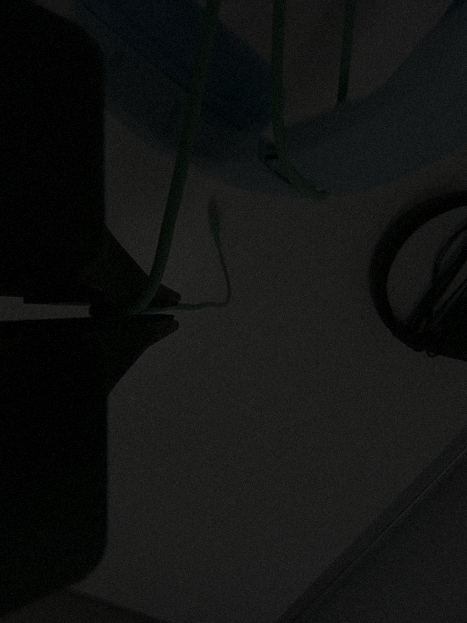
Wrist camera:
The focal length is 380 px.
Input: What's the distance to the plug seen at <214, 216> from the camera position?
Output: approx. 36.8 cm
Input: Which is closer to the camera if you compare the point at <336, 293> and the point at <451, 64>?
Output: the point at <451, 64>
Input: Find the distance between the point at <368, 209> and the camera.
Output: approx. 37.6 cm
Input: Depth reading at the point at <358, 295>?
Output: approx. 40.6 cm
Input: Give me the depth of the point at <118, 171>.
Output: approx. 34.8 cm
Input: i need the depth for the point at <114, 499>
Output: approx. 47.7 cm
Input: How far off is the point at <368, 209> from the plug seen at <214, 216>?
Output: approx. 15.3 cm
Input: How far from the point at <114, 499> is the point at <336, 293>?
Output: approx. 36.8 cm
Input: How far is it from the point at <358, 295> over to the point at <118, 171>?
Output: approx. 26.9 cm
